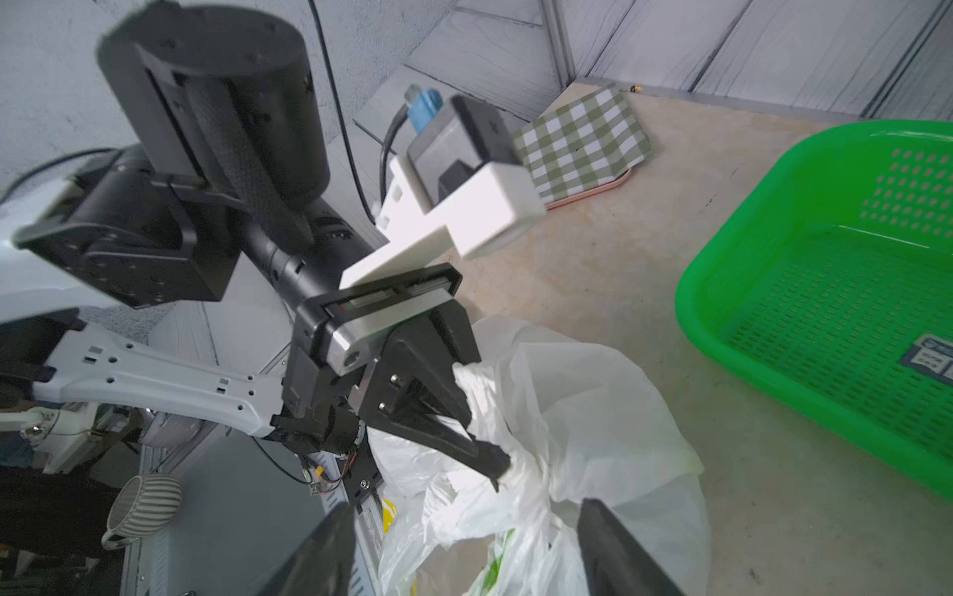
Q: Looking down the gripper's axis, how far ahead of the tips is the green perforated basket at (815, 294) in centimeters? Number only.
A: 24.9
Q: What's the sideways correction so the jaws line up with the green perforated basket at (815, 294) in centimeters?
A: right by 34.4
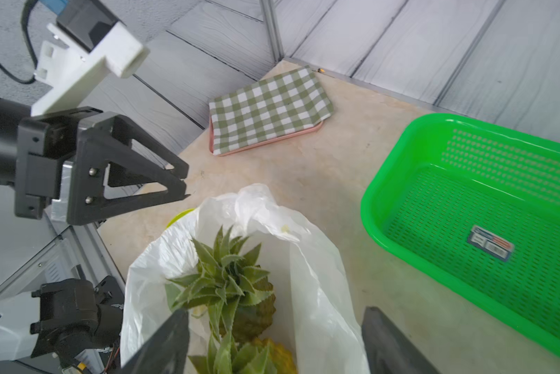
Q: Looking down the gripper's axis, how far ahead of the tips is the pineapple at (230, 285) in centimeters? Number only.
A: 11.7
Q: What's the sideways correction so the jaws line up with the pineapple at (230, 285) in centimeters?
A: left by 5.3
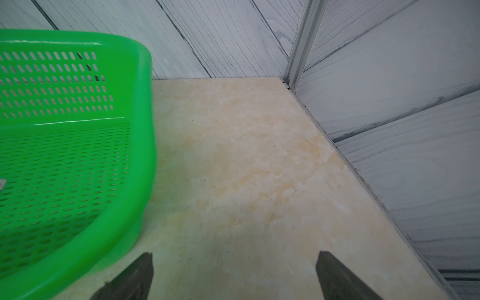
Q: Looking down the gripper's axis, how far ahead of the tips is the green perforated basket at (77, 143) in centimeters? Number only.
A: 13.6
Q: What's the sideways correction so the jaws line up with the green perforated basket at (77, 143) in centimeters?
A: left by 20.4
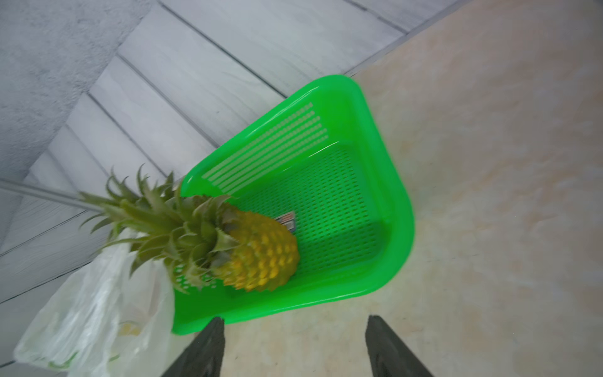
Q: Looking down the gripper's axis, how far ahead of the tips is the pineapple at (231, 245) in centimeters? Number only.
A: 10.1
Q: What's the sideways correction so the jaws line up with the green perforated basket at (306, 162) in centimeters?
A: right by 1.3
